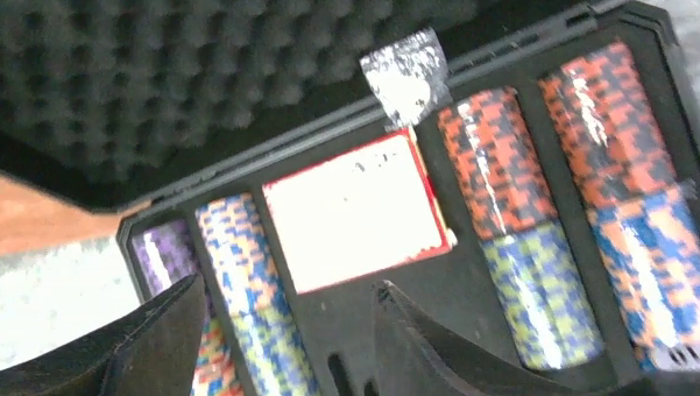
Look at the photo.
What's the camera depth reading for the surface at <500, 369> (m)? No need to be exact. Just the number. 0.08
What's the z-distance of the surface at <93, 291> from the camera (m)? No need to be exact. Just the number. 0.41
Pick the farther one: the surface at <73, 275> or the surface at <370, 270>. surface at <73, 275>
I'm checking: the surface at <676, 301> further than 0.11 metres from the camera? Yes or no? Yes.
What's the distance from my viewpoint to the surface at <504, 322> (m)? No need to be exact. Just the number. 0.27
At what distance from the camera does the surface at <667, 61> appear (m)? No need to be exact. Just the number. 0.24
